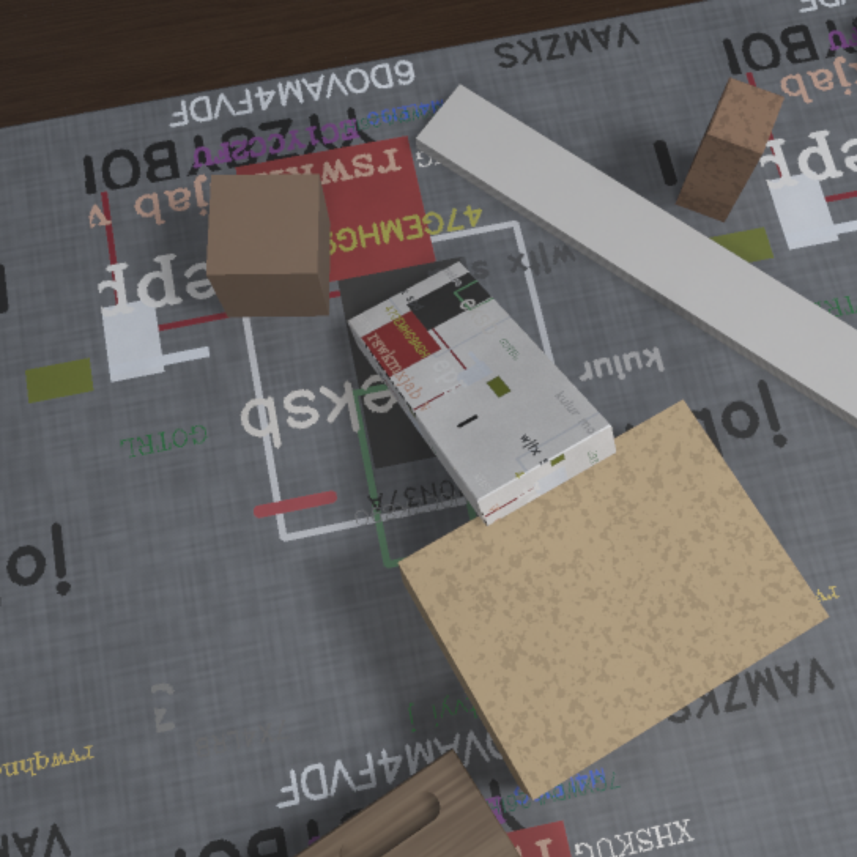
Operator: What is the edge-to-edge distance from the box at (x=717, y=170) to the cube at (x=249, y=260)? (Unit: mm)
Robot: About 152 mm.
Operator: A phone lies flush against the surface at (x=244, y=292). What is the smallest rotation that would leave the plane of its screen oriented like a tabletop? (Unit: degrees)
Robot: About 90°.
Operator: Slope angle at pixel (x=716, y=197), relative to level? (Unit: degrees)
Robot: About 90°.
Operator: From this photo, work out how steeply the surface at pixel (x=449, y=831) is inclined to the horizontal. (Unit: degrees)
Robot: About 0°.
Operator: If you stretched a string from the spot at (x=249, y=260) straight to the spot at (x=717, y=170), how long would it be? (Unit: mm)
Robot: About 193 mm.
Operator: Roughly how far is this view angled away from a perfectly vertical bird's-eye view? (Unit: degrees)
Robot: About 16°.
